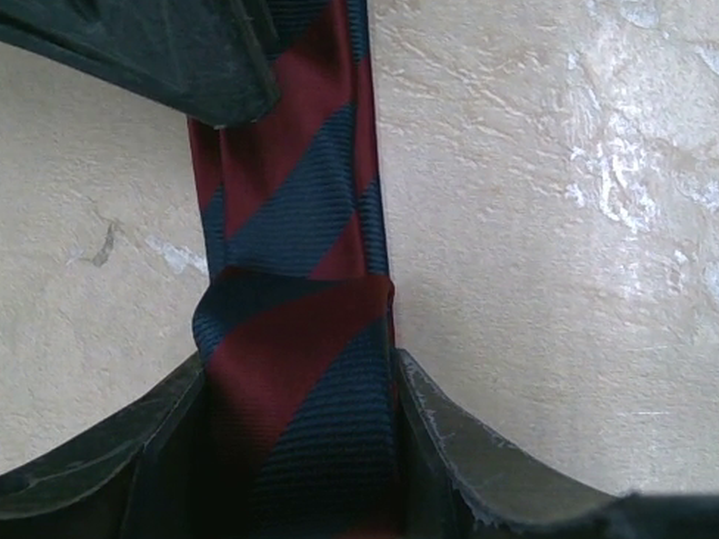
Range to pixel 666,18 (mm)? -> 153 millimetres
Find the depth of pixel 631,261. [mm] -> 152 millimetres
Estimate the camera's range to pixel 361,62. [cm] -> 15.5 centimetres
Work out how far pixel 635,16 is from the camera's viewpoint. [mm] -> 153 millimetres
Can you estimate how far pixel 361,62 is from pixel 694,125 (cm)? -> 8.1 centimetres
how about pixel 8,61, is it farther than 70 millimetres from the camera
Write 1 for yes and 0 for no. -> 1
